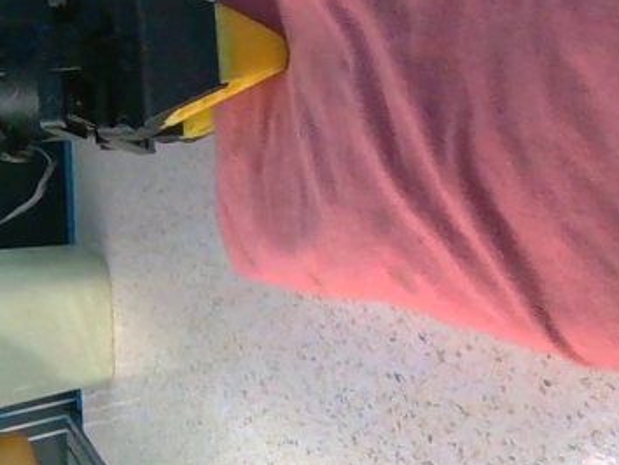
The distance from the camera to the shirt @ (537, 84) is 0.18 m.
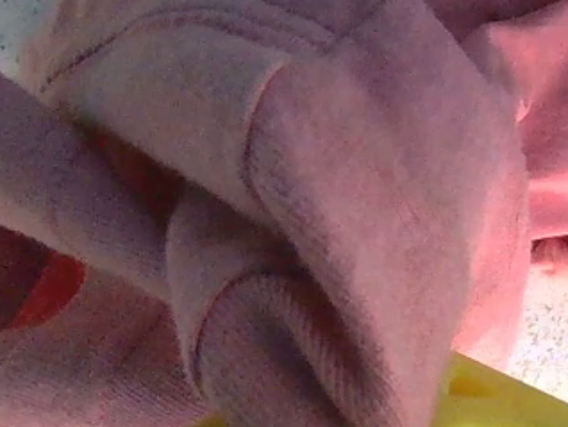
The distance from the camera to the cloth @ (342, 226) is 0.07 m.
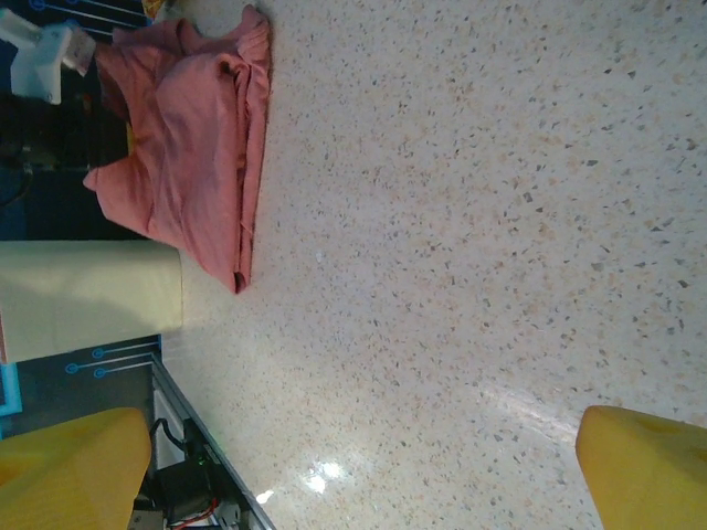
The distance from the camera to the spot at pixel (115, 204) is 0.48 m.
